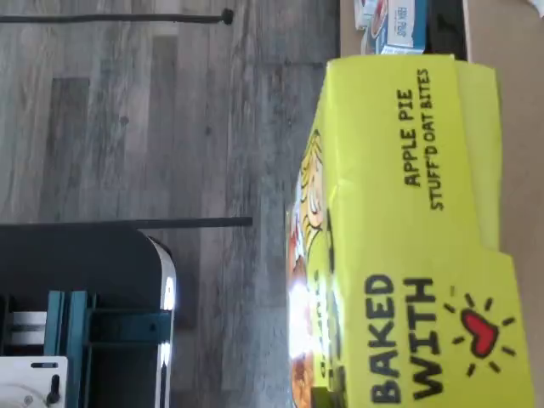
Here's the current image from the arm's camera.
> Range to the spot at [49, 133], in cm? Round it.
108
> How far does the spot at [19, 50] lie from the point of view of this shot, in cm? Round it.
113
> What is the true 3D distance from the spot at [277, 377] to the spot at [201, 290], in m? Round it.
0.22
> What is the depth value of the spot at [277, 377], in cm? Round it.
96
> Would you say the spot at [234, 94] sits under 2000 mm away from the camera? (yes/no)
yes
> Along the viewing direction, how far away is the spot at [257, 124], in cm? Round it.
109
